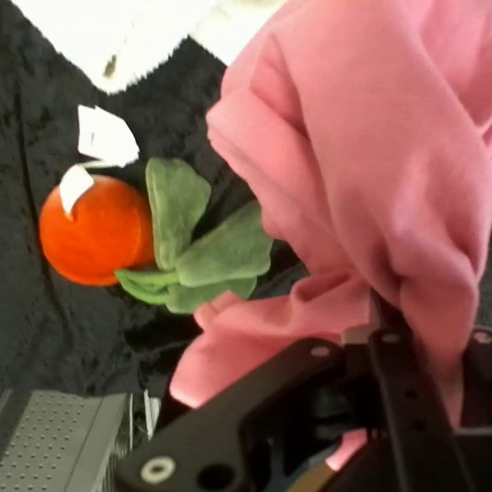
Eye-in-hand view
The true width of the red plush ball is 7.1cm.
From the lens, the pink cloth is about 11.9cm away.
